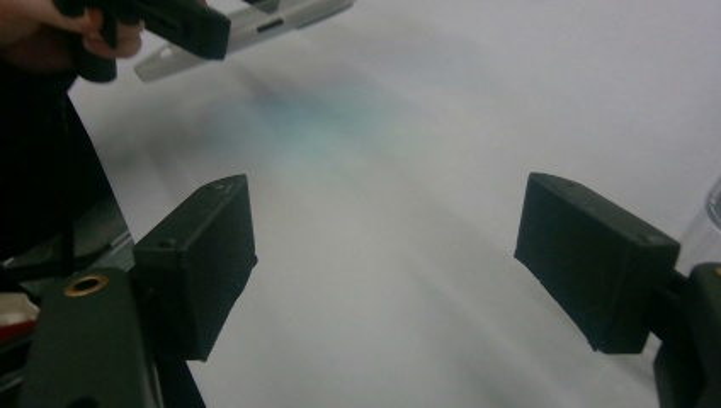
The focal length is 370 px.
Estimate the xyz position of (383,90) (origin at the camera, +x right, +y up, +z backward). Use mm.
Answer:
(17, 81, -264)

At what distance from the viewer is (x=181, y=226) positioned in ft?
0.245

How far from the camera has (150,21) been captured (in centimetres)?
17.7

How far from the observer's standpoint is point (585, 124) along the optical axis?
0.196 m

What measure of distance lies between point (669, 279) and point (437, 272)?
11.6cm

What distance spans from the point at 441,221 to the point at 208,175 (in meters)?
0.179

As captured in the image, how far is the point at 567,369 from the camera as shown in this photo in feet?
0.461

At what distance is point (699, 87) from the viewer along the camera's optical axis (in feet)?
0.610

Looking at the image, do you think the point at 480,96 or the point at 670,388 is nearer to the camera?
the point at 670,388

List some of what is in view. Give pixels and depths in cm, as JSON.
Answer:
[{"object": "table", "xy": [476, 109], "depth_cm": 22.6}]

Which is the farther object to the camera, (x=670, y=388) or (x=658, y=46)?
(x=658, y=46)

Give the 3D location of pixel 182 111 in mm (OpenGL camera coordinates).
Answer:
(-163, 85, -339)

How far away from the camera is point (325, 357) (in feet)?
0.570

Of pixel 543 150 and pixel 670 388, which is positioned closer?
pixel 670 388

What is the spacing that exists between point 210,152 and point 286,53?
0.118 meters

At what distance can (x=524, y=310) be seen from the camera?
157 mm

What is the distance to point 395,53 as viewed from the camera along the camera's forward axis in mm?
284

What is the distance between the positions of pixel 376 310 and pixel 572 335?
0.272ft
